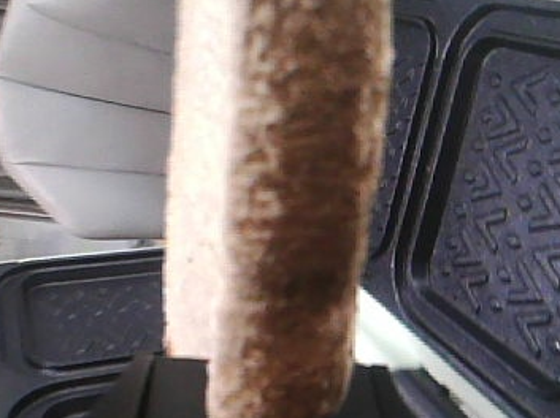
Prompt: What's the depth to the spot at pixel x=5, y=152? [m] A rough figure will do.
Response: 1.47 meters from the camera.

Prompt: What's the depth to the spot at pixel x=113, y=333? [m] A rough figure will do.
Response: 0.37 meters from the camera.

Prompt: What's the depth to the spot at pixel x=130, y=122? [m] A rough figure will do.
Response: 1.51 meters from the camera.

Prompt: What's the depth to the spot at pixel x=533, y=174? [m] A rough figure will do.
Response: 0.28 meters from the camera.

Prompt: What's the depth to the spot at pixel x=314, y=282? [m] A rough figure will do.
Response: 0.08 meters from the camera.

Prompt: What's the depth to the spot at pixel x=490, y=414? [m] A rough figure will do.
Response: 0.28 meters from the camera.

